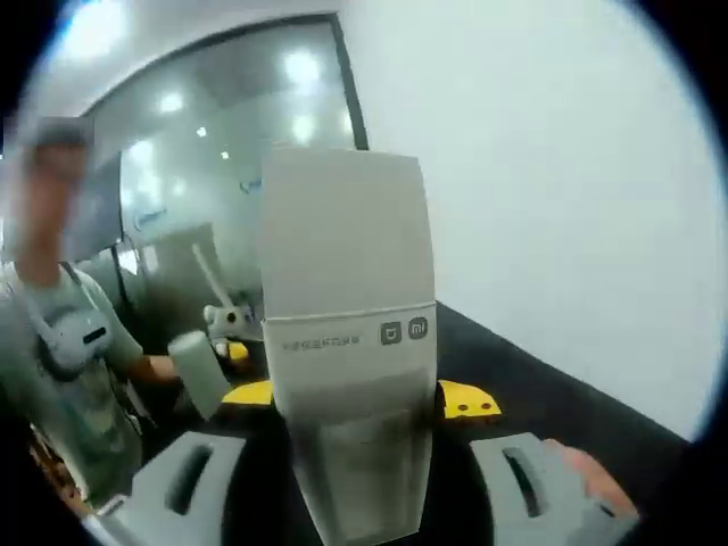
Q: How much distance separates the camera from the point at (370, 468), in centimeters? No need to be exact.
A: 8
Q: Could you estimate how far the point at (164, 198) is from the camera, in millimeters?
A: 816
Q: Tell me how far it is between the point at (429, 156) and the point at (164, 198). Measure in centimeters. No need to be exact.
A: 116
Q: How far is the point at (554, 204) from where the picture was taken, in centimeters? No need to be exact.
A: 26
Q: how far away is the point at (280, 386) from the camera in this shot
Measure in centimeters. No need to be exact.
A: 7
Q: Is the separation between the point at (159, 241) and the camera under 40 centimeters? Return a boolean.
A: false
